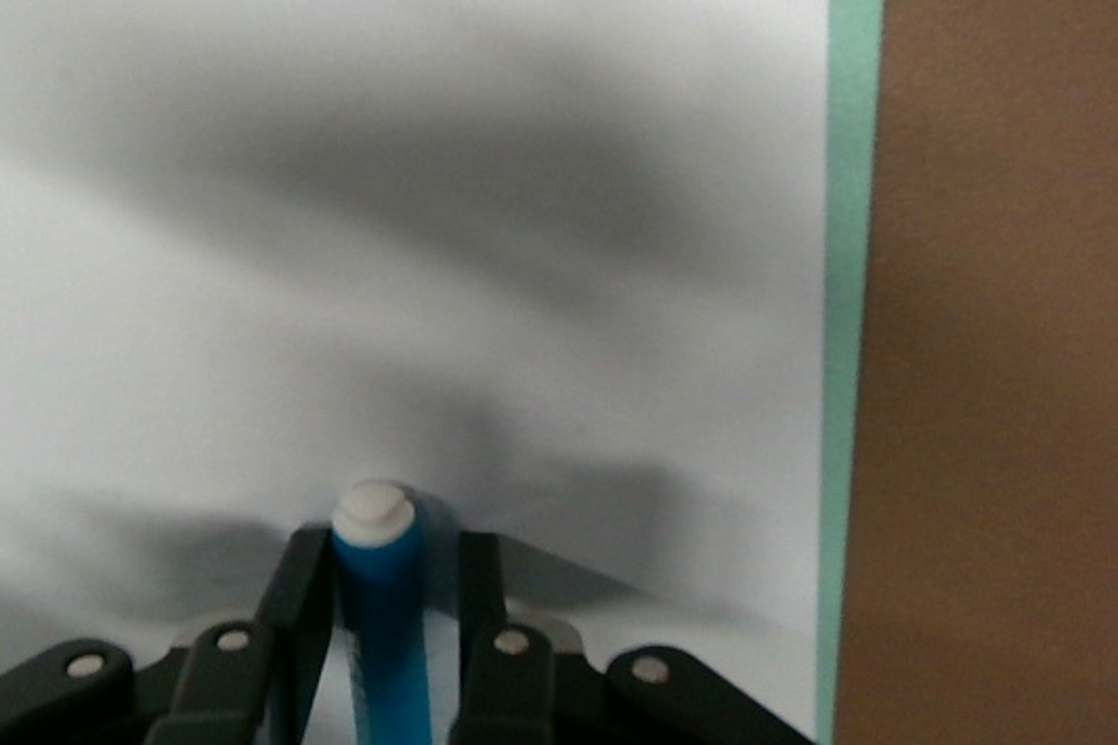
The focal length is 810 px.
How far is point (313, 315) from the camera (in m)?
0.15
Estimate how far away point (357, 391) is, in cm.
15.2
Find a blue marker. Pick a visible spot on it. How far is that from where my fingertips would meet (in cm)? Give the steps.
Where the fingertips would meet: pixel (398, 584), depth ≈ 16.4 cm
Blue marker: pixel (378, 536), depth ≈ 14.5 cm
Ahead = object depth − fingertip depth = 14.5 − 16.4 = -1.9 cm
Right of the fingertips ≈ -0.2 cm
Down from the fingertips ≈ -1.6 cm
Total distance = √(ahead² + right² + down²) = √((-1.9)² + (-0.2)² + (-1.6)²) = 2.5 cm
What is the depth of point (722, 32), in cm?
13.1
